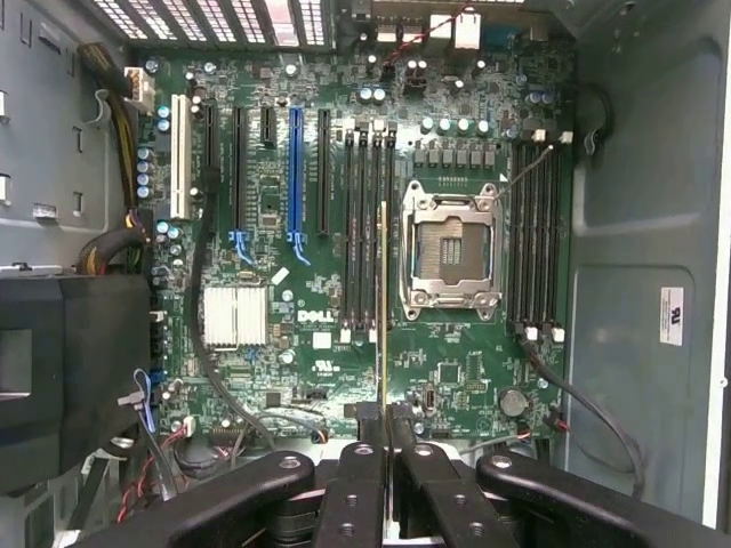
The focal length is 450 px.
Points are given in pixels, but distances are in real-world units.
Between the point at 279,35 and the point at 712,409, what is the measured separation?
1.078 feet

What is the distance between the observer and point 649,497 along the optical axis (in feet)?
0.837

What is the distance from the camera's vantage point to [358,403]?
15.8 cm

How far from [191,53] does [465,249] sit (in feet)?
0.814

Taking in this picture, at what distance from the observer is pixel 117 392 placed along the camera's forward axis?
0.268m

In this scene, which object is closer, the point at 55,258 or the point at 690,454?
the point at 690,454

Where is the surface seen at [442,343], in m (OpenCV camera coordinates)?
(0.060, 0.048, 0.342)

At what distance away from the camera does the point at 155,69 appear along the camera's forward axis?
0.325 metres

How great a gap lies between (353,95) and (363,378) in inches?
8.34

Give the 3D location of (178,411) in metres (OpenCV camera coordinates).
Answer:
(-0.140, 0.100, 0.338)

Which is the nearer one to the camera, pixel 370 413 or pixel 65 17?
pixel 370 413

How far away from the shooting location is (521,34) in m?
0.327

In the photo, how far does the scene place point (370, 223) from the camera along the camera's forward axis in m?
0.334

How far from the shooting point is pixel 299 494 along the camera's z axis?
9.6cm

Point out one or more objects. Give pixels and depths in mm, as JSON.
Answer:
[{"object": "processor socket", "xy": [452, 252], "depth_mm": 337}, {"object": "motherboard", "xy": [457, 341], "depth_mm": 343}]

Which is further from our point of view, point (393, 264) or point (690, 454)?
point (393, 264)

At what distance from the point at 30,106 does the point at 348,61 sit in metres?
0.204

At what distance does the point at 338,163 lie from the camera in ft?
1.092
